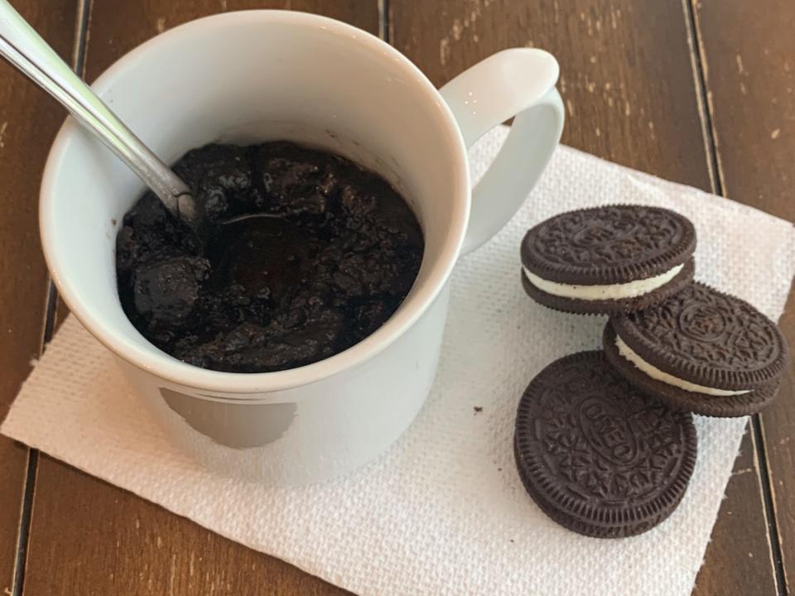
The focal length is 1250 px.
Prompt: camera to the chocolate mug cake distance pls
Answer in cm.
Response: 28.5

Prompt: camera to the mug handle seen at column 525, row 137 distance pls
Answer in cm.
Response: 28.1

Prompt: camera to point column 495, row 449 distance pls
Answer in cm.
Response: 31.0

